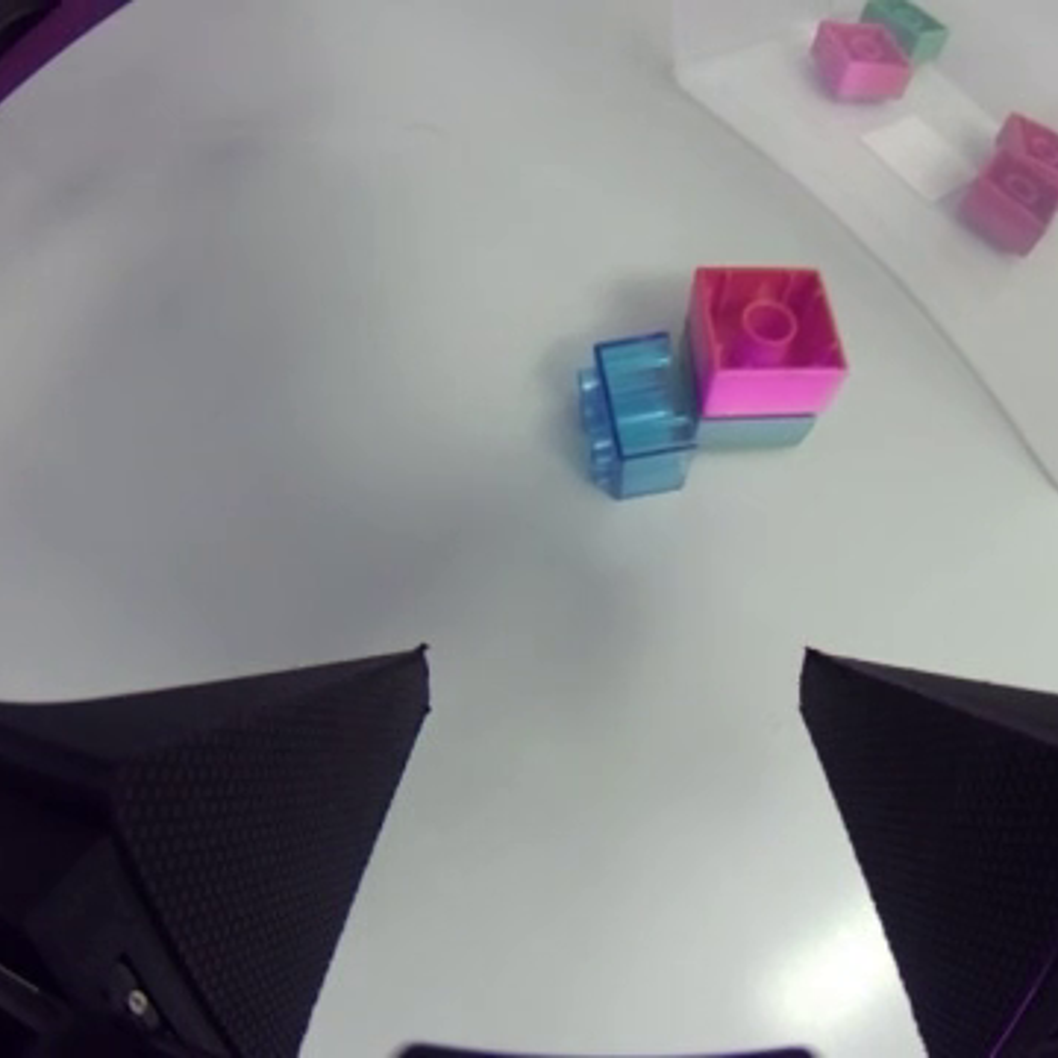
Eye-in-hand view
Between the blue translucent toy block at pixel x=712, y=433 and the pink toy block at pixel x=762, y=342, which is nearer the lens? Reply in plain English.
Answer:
Going with the pink toy block.
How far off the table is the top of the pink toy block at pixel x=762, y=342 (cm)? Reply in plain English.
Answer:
It reaches 5 cm.
